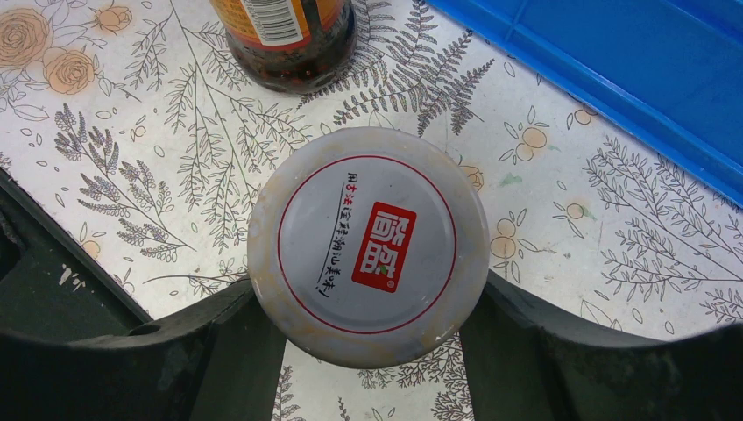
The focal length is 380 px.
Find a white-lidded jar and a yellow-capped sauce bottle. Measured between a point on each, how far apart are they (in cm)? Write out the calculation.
White-lidded jar: at (367, 230), depth ≈ 9.3 cm
Yellow-capped sauce bottle: at (290, 35), depth ≈ 16.3 cm
Difference across the image ≈ 8.8 cm
Depth difference = 16.3 − 9.3 = 7.0 cm
Straight-line distance = √(difference across the image² + depth difference²) = √(8.8² + 7.0²) = 11.2 cm
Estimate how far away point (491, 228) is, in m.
0.190
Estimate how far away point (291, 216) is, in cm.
9.4
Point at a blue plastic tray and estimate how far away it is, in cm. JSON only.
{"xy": [643, 56], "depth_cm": 16.0}
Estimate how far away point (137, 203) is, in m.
0.196
